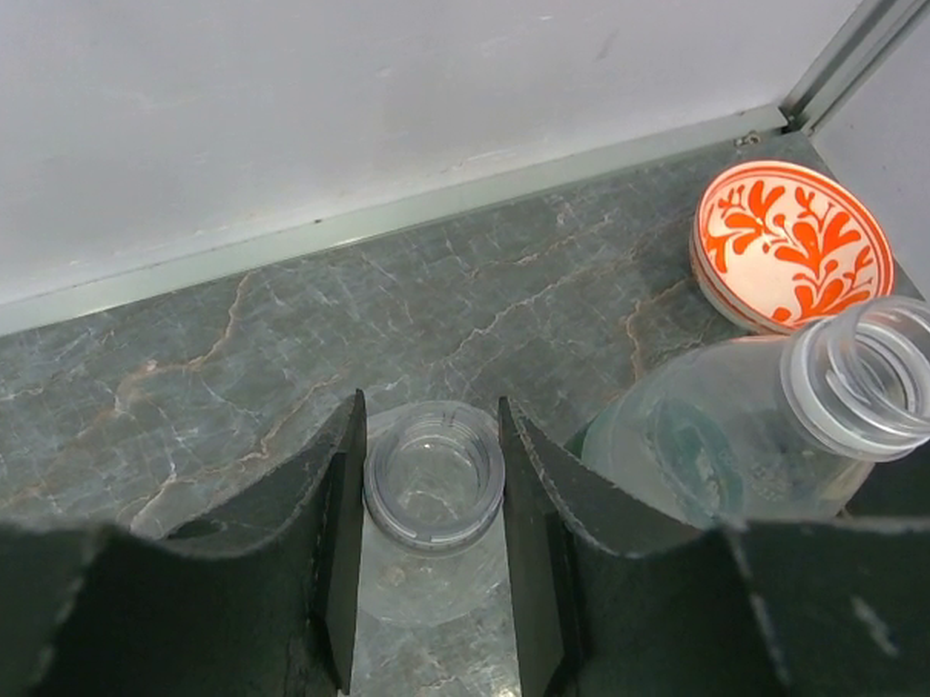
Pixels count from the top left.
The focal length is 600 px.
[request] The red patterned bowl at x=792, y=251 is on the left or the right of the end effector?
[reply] right
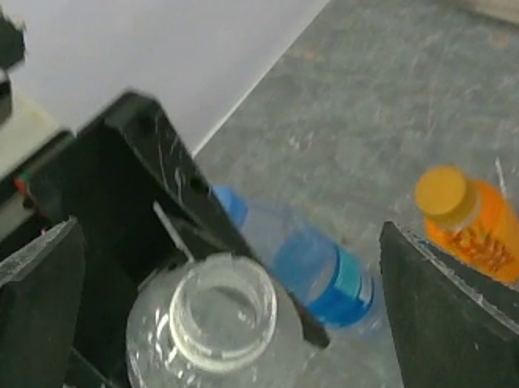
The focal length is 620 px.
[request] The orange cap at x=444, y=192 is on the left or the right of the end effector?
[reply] right
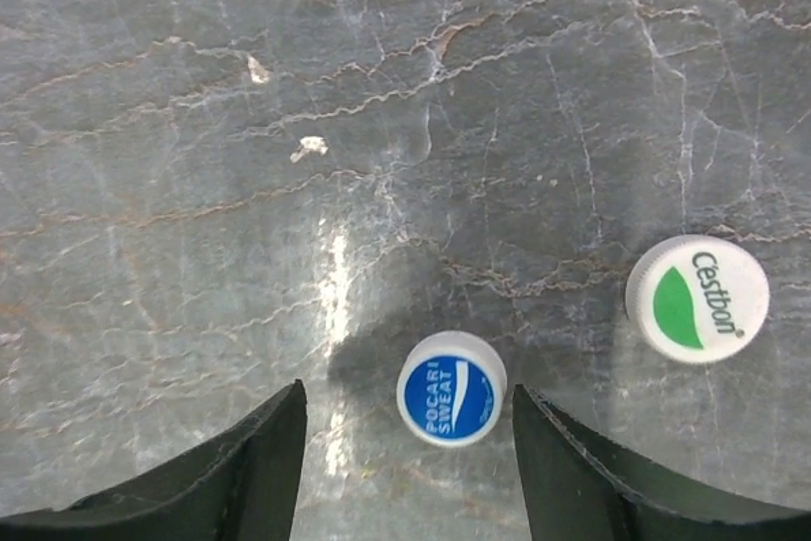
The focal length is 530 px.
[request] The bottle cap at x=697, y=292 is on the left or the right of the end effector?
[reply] right
